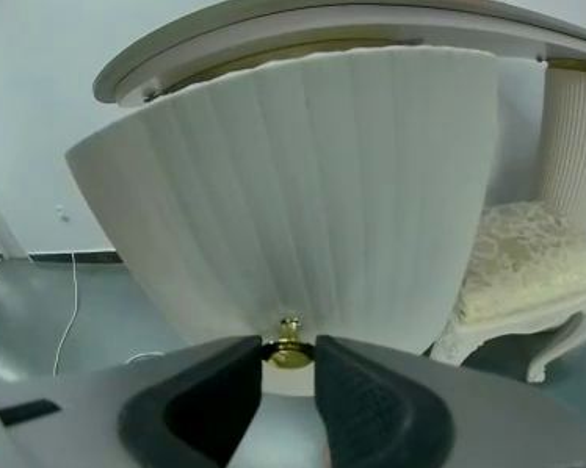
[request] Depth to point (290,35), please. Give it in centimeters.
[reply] 13.6 centimeters
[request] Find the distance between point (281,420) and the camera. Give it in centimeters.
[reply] 59.0 centimeters
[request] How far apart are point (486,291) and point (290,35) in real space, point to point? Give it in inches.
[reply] 14.6 inches
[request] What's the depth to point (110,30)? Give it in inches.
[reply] 22.2 inches
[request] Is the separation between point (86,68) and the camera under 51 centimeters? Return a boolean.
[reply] False
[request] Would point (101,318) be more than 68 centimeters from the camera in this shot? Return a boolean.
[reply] True
